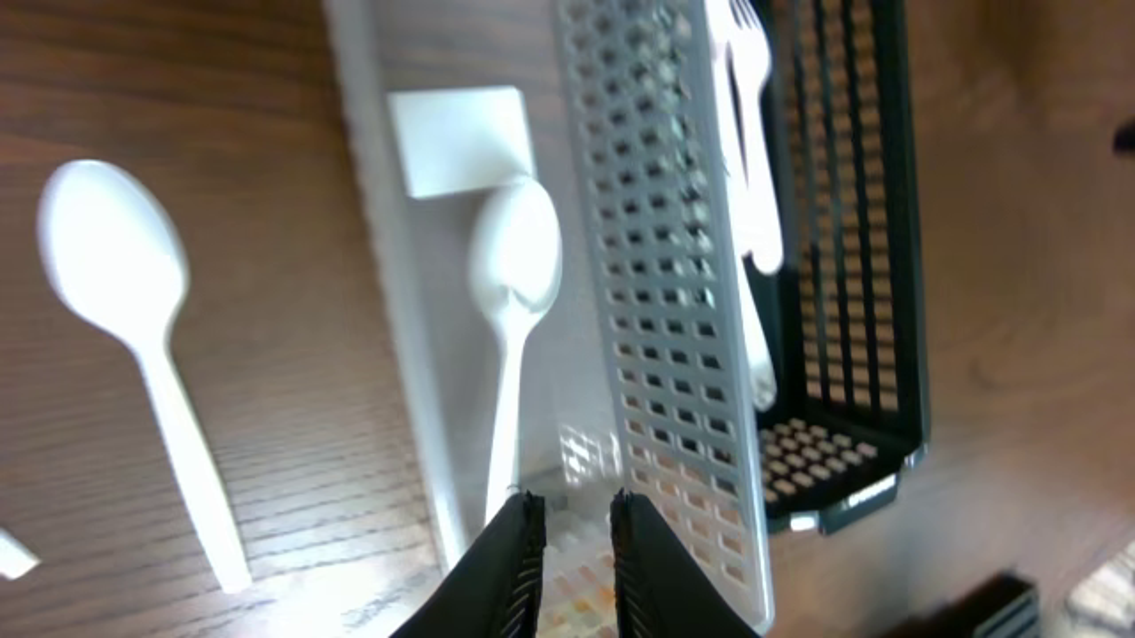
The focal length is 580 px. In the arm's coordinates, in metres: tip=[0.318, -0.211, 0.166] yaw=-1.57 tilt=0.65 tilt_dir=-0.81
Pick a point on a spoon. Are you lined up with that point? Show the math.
Spoon: at (116, 266)
Going straight down, the gripper lands at: (372, 387)
Error right in the picture ≈ -0.090 m
Error up in the picture ≈ 0.049 m
Picture right, in the arm's axes = (cos(yaw), sin(yaw)) = (cos(-1.57), sin(-1.57)) = (0.001, -1.000)
Picture up, in the arm's axes = (-sin(yaw), cos(yaw)) = (1.000, 0.001)
Move = error right × picture right + error up × picture up = -0.090 × (0.001, -1.000) + 0.049 × (1.000, 0.001) = (0.049, 0.090) m
New position = tip + move = (0.318, -0.211) + (0.049, 0.090) = (0.367, -0.121) m
Length of the move = √(0.049² + 0.090²) = 0.102 m
Lined up (within 0.02 m)? 0.102 ≥ 0.02, so no
